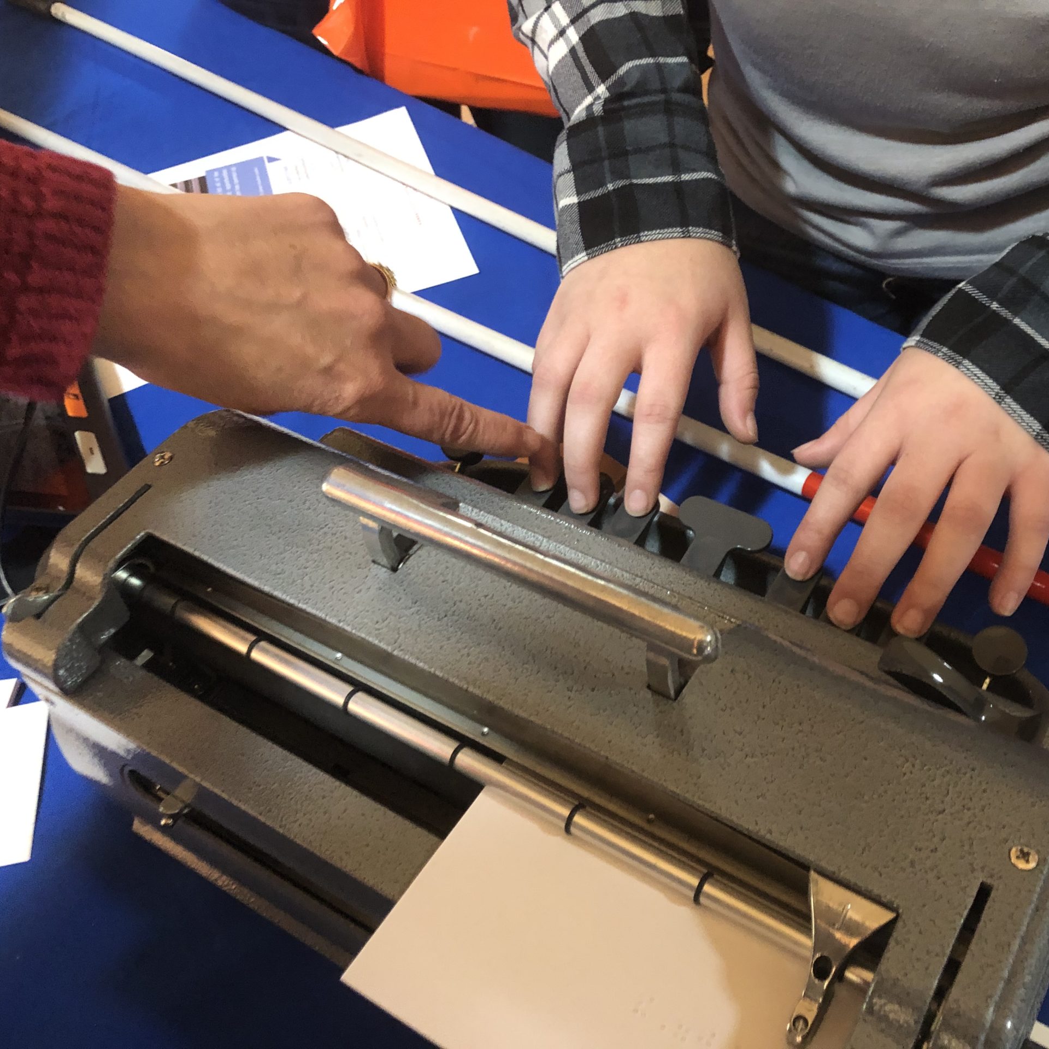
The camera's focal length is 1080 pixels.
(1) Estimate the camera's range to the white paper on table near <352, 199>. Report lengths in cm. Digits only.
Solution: 60.9
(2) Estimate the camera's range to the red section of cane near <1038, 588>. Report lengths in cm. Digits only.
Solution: 46.1
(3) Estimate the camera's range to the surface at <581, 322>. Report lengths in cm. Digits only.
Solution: 43.8
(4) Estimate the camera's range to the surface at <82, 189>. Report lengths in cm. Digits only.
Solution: 32.9
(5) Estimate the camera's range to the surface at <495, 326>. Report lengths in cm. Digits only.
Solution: 56.0
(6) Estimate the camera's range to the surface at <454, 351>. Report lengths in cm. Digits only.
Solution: 54.4
